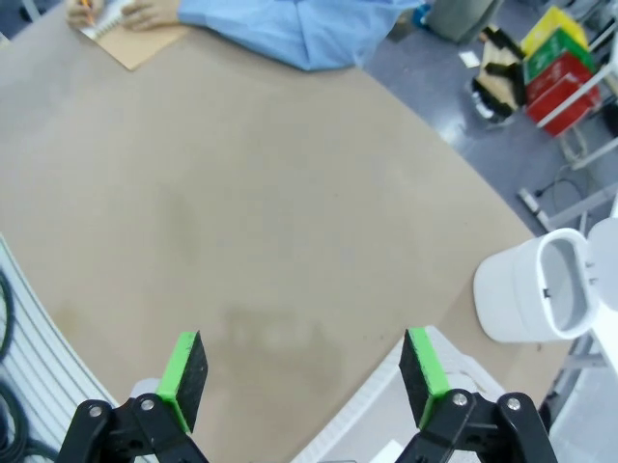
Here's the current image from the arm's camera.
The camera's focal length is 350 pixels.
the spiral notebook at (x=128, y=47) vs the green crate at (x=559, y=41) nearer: spiral notebook
